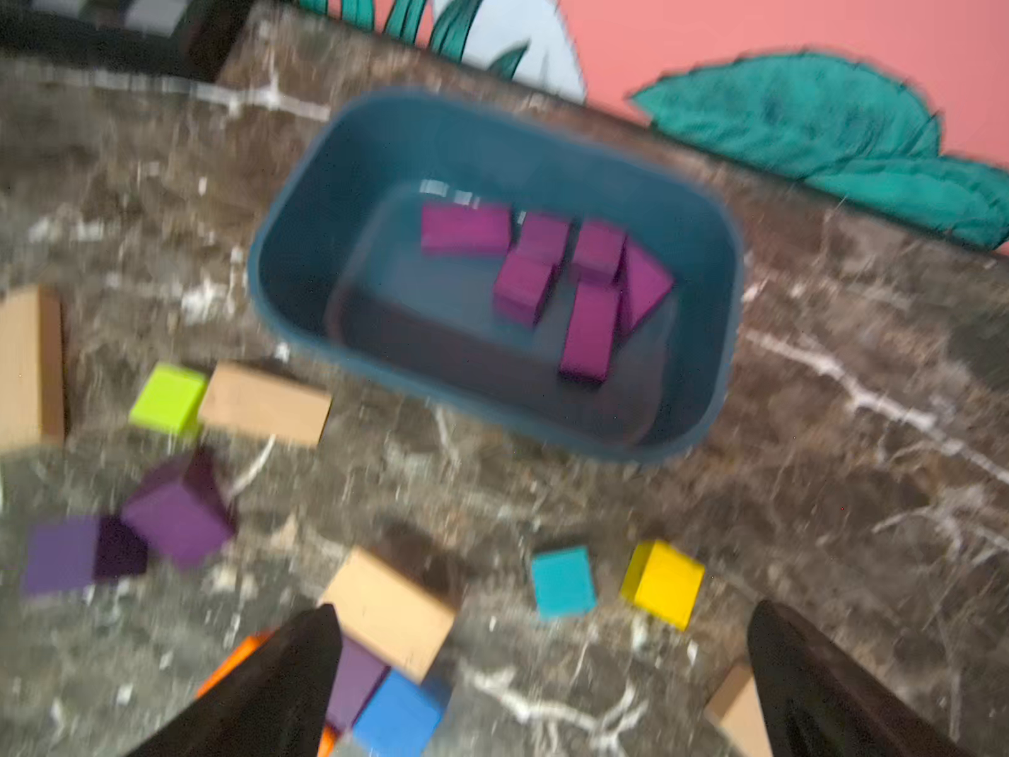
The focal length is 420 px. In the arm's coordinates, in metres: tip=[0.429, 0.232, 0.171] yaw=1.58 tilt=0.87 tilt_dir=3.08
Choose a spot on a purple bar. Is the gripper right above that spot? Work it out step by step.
Purple bar: at (594, 311)
Where the gripper would land: (516, 603)
Gap right in the image ~ 0.044 m
Gap up in the image ~ 0.158 m
Image right, in the arm's axes = (cos(yaw), sin(yaw)) = (cos(1.58), sin(1.58)) = (-0.009, 1.000)
Image up, in the arm's axes = (-sin(yaw), cos(yaw)) = (-1.000, -0.009)
Move = gap right * image right + gap up * image up = 0.044 * (-0.009, 1.000) + 0.158 * (-1.000, -0.009) = (-0.158, 0.043) m
New position = tip + move = (0.429, 0.232) + (-0.158, 0.043) = (0.271, 0.275) m
Length of the move = sqrt((-0.158)**2 + 0.043**2) = 0.164 m
Lined up (within 0.02 m)? 0.164 >= 0.02, so no
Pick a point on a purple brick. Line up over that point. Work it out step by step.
Purple brick: at (82, 550)
Where the gripper would land: (516, 603)
Gap right in the image ~ -0.205 m
Gap up in the image ~ 0.020 m
Image right, in the arm's axes = (cos(yaw), sin(yaw)) = (cos(1.58), sin(1.58)) = (-0.009, 1.000)
Image up, in the arm's axes = (-sin(yaw), cos(yaw)) = (-1.000, -0.009)
Move = gap right * image right + gap up * image up = -0.205 * (-0.009, 1.000) + 0.020 * (-1.000, -0.009) = (-0.018, -0.205) m
New position = tip + move = (0.429, 0.232) + (-0.018, -0.205) = (0.411, 0.027) m
Length of the move = sqrt((-0.018)**2 + (-0.205)**2) = 0.206 m
Lined up already (within 0.02 m)? 0.206 >= 0.02, so no
